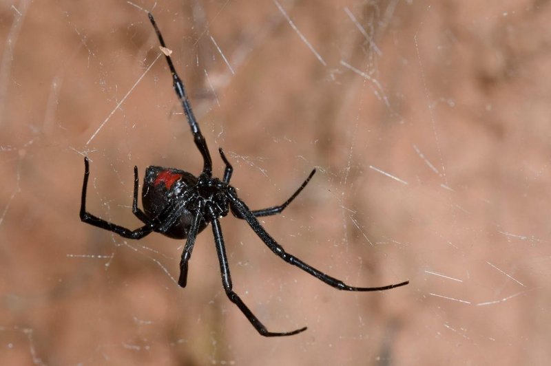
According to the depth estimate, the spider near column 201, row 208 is 3 inches from the camera.
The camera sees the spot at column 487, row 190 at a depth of 4 inches.
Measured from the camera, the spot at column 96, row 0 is 4 inches away.
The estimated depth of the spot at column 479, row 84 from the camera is 4 inches.
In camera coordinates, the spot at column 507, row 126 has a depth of 4 inches.
